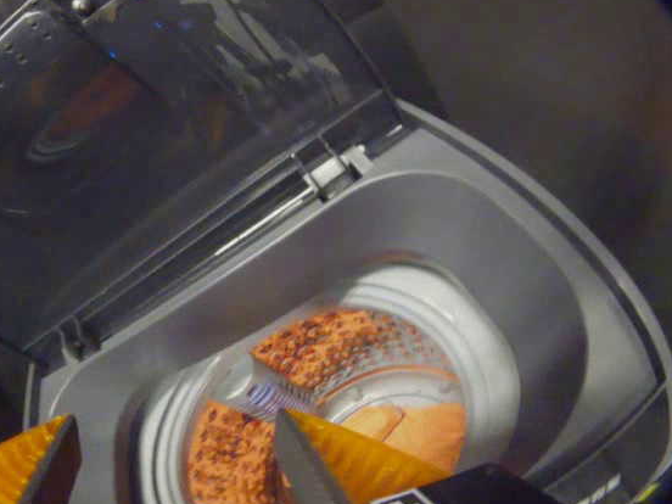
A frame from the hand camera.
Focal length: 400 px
What's the distance from my viewpoint to the dark translucent lid near (119, 113)? Give it in centimeters. Return JSON.
=> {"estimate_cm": 17.5}
Compute the depth of the surface at (124, 178) in camera coordinates. Give it in centimeters. Return JSON.
=> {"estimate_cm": 20.0}
Now find how far the dark translucent lid near (119, 113) is from the surface at (230, 89). Give it in centimeters. Return JSON.
=> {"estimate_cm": 6.2}
Determine whether the surface at (151, 28) or the surface at (52, 196) is closer to the camera. Return JSON.
=> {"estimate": "surface at (151, 28)"}
